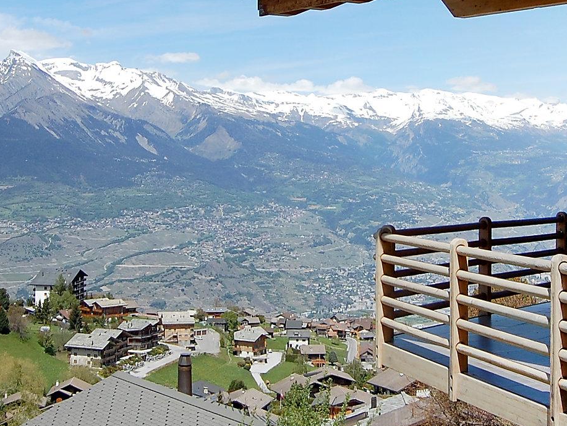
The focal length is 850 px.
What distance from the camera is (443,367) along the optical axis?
7.17m

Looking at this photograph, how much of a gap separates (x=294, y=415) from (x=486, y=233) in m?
8.97

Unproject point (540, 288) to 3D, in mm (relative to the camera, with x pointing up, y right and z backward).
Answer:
(-538, 1846, -6119)

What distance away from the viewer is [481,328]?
248 inches

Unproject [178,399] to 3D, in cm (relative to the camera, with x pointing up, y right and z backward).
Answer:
(-430, -242, -2070)

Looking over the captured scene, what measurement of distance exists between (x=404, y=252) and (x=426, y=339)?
452cm

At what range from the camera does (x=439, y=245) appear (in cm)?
685

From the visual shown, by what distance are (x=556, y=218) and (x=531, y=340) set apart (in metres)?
4.30

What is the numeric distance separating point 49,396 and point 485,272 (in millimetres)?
69068

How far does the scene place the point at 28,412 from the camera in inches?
2633

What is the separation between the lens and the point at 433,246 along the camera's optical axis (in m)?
6.98

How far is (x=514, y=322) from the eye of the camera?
9430mm

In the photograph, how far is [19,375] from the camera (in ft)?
273

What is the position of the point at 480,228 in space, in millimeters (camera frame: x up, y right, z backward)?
(-167, 2175, -9377)

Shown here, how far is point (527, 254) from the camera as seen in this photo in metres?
6.35

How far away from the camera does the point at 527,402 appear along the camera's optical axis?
6.08 m
